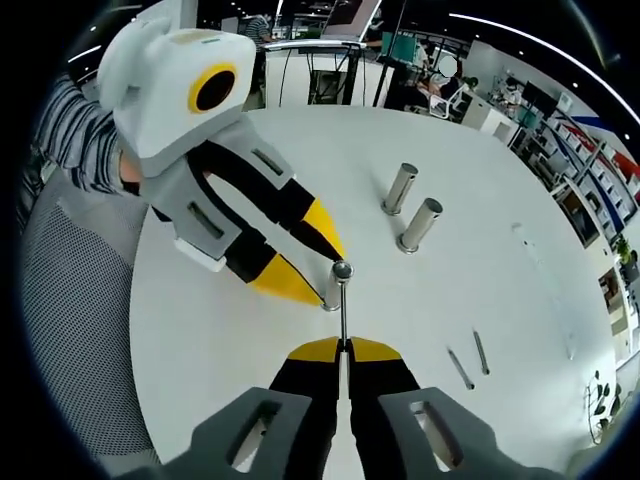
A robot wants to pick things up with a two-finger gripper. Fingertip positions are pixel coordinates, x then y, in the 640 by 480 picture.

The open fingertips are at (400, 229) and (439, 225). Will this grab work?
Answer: Yes

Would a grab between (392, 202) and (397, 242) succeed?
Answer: No

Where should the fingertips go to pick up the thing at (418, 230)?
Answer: [[403, 214], [436, 238]]

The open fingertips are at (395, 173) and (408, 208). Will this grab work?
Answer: Yes

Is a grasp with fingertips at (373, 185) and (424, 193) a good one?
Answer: Yes

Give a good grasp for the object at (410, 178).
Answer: [[383, 186], [415, 192]]

